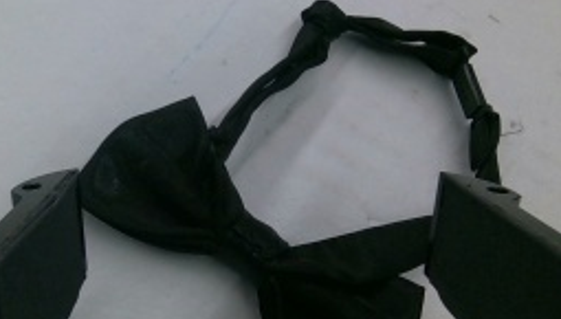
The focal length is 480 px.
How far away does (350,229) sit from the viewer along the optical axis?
0.493 ft

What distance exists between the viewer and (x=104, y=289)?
0.418 ft

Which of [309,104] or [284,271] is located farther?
[309,104]

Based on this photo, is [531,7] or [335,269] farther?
[531,7]

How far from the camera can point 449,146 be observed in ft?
0.56

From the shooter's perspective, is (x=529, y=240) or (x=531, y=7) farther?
(x=531, y=7)

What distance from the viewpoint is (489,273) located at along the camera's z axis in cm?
8.9

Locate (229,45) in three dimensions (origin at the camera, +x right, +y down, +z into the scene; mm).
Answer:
(-18, -40, 167)

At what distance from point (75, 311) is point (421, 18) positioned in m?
0.16

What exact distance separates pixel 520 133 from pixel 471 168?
1.02 inches

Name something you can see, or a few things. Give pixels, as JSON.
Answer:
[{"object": "black bow tie", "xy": [260, 243]}]

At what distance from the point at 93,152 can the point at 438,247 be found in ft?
0.33

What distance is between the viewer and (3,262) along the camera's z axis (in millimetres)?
61

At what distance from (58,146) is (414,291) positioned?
11.2cm

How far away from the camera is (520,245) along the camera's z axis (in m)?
0.08

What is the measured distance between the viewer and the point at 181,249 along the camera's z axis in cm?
13.1

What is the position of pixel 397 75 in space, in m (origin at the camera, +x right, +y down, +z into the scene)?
(0.040, -0.029, 0.176)

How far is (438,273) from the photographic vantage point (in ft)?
0.34
